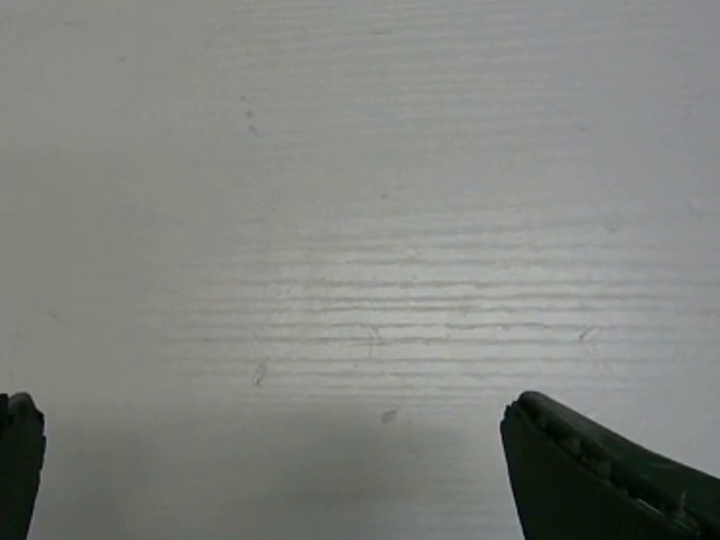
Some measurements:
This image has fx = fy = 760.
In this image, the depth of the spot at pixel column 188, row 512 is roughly 0.209 meters.
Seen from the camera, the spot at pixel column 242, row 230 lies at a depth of 0.222 meters.
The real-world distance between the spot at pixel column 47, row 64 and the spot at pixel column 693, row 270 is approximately 0.202 meters.
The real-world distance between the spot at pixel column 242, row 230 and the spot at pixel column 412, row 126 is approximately 0.059 meters.
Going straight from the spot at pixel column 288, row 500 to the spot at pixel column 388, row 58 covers 0.134 meters.
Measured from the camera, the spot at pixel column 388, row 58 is 0.233 meters away.
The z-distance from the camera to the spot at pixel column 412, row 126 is 0.230 meters.
